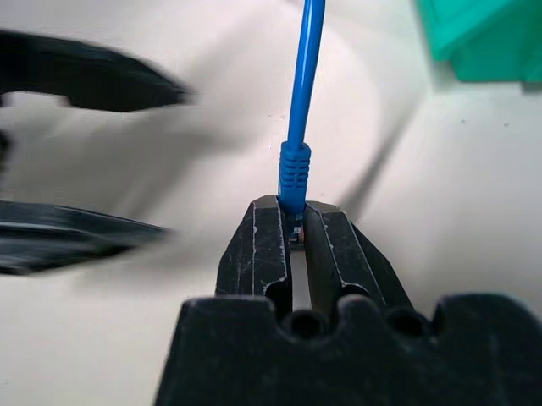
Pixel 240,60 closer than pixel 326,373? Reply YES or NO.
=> NO
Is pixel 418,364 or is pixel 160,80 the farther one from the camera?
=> Pixel 160,80
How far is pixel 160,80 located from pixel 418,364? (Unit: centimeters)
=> Roughly 13.0 cm
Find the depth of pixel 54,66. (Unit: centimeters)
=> Roughly 12.7 cm
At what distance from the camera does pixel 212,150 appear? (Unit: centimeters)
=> Roughly 15.4 cm
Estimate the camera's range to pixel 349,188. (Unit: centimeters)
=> Roughly 14.4 cm
